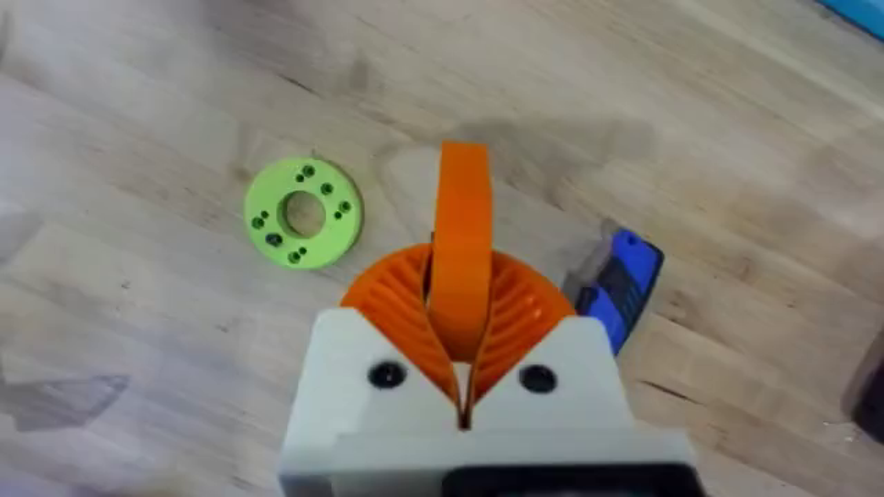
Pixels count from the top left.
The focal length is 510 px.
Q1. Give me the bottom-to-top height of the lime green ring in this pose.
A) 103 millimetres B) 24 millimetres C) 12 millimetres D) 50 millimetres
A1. B

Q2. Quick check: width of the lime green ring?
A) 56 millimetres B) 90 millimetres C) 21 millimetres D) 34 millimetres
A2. B

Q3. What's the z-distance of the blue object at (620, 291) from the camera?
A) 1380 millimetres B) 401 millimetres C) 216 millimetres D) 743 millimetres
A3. B

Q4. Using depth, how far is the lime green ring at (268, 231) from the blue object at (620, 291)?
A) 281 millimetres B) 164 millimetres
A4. A

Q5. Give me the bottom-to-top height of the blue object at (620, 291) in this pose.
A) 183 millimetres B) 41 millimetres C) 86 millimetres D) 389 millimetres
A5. B

